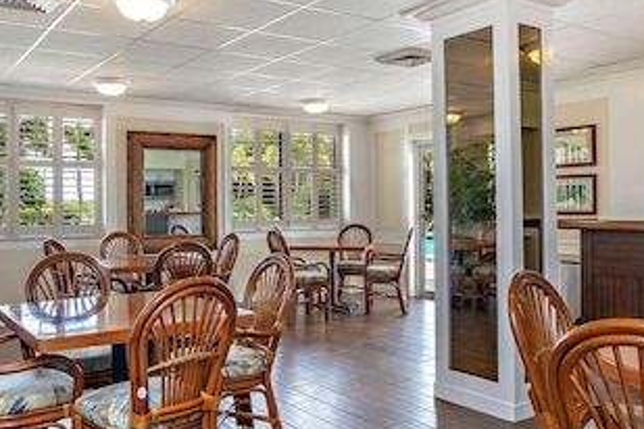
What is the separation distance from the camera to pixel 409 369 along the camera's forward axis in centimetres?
490

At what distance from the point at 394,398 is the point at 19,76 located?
4557mm

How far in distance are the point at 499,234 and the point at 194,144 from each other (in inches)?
187

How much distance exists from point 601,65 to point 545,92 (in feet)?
7.66

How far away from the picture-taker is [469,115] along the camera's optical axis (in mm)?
4066

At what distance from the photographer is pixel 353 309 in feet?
24.7

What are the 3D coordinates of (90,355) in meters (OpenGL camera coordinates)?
(-1.20, -0.72, -3.17)

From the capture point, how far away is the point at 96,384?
311 cm

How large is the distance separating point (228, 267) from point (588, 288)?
115 inches

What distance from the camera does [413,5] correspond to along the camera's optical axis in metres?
4.04

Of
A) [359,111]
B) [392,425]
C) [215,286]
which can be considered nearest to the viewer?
[215,286]

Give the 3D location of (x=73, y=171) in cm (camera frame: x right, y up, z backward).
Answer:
(-282, 49, -685)

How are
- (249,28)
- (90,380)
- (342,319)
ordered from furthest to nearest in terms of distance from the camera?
(342,319), (249,28), (90,380)

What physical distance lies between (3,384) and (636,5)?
427 centimetres

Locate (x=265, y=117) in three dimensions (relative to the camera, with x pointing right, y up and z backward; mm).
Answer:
(-778, 1307, -8330)

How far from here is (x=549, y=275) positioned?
4031mm

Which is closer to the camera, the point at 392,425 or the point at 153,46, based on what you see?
the point at 392,425

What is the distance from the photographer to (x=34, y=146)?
6.57m

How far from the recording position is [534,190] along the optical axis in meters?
4.02

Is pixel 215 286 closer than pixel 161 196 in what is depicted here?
Yes

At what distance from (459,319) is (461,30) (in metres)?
1.85

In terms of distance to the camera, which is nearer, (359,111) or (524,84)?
(524,84)

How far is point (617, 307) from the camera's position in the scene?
16.7 ft
